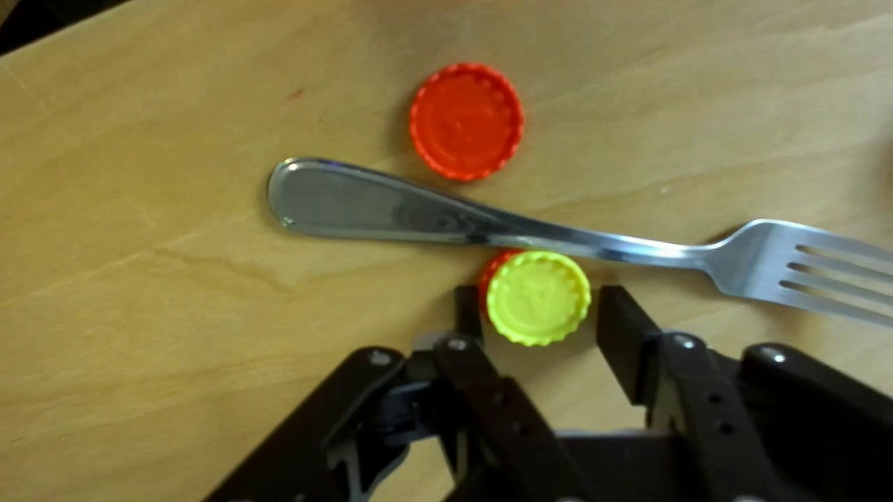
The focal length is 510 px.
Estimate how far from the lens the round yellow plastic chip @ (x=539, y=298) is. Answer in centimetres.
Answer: 16.2 centimetres
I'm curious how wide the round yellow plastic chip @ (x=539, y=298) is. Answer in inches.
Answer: 1.4 inches
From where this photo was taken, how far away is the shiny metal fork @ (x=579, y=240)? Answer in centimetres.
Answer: 15.4 centimetres
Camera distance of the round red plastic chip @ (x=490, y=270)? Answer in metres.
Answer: 0.161 metres
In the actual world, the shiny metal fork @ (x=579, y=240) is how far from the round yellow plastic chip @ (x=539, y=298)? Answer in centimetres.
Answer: 2.3 centimetres
